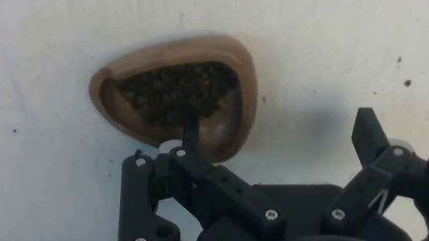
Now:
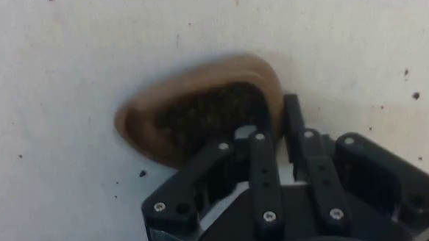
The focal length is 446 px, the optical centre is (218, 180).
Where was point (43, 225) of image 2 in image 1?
[35, 205]
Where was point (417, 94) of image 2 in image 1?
[409, 81]
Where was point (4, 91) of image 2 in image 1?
[4, 66]
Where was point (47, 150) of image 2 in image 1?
[44, 128]
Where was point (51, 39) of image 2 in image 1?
[54, 14]
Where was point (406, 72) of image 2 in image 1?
[399, 60]
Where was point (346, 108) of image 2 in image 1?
[340, 93]
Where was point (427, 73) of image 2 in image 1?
[418, 61]
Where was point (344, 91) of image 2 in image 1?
[339, 76]
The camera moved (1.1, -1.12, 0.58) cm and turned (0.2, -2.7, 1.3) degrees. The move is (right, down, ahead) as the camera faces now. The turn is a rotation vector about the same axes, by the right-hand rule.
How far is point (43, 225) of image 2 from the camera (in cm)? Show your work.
Same point in image 1: (35, 205)
Lens distortion: small
Corrected for the turn = (35, 205) rotated by (-0.2, 2.7, -1.3) degrees = (60, 210)
Disparity in x = 60 − 43 = 17 px
Pixels from centre = 60 − 218 = -158 px
Depth = (focal length × move right − pixels from centre × move ahead) / disparity = (446 × 1.1 − (-158) × 0.58) / 17 = (490.6 − (-91.64)) / 17 = 582.24 / 17 = 34.2 cm
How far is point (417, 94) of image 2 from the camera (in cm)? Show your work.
Same point in image 1: (409, 81)
Lens distortion: small
Corrected for the turn = (409, 81) rotated by (-0.2, 2.7, -1.3) degrees = (432, 76)
Disparity in y = 76 − 94 = -18 px
Pixels from centre = 76 − 180 = -104 px
Depth = (focal length × move down − pixels from centre × move ahead) / disparity = (446 × (-1.12) − (-104) × 0.58) / (-18) = (-499.52 − (-60.32)) / (-18) = -439.2 / (-18) = 24.4 cm
